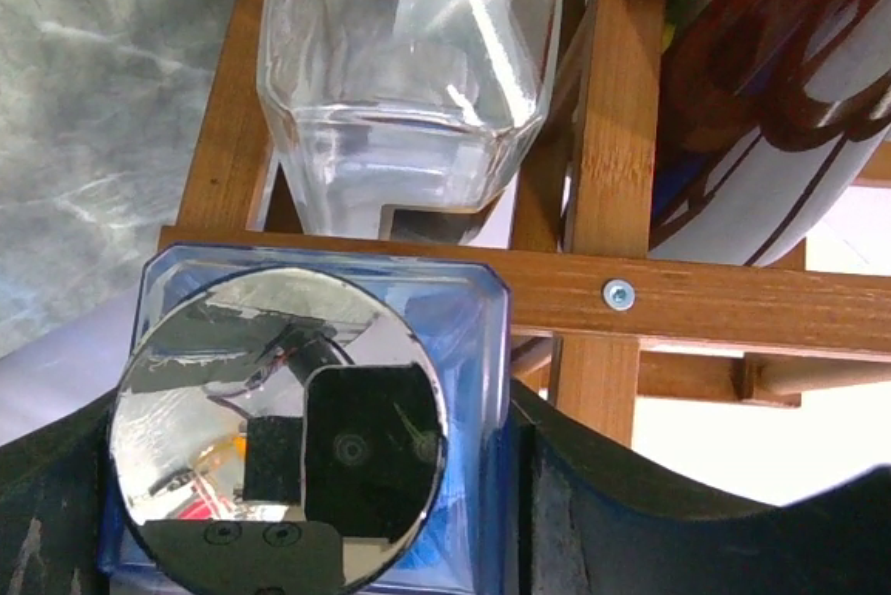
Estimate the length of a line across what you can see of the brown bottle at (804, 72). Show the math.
Physical span ≈ 5.7 cm
Opposite edges: (712, 3), (886, 135)
Apparent span = √((886 - 712)² + (135 - 3)²) = 218 px
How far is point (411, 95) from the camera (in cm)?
14.6
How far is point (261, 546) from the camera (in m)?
0.086
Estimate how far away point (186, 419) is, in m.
0.091
